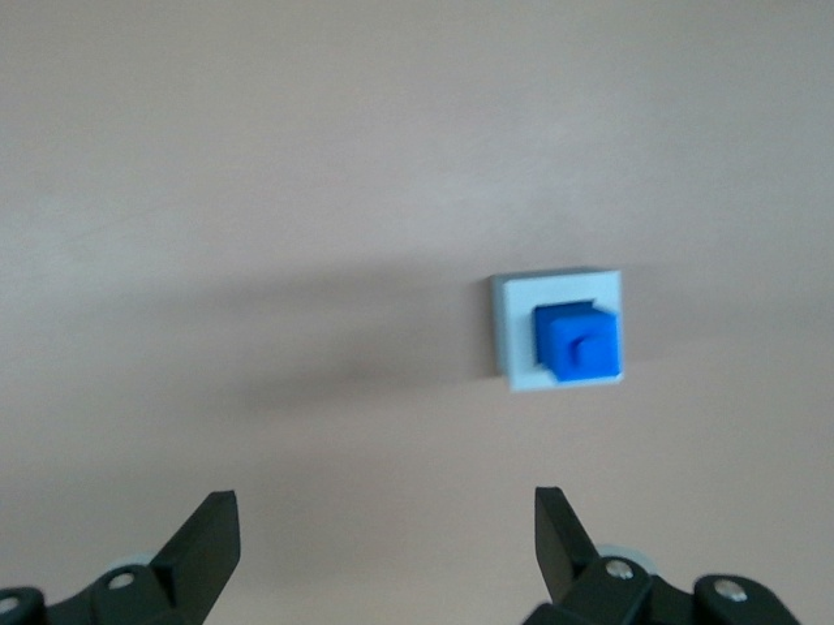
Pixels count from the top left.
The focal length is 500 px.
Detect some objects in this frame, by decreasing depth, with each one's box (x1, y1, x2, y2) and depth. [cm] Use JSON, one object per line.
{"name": "light blue square block", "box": [491, 268, 623, 391], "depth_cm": 40.4}
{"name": "blue block", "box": [491, 268, 623, 391], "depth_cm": 36.8}

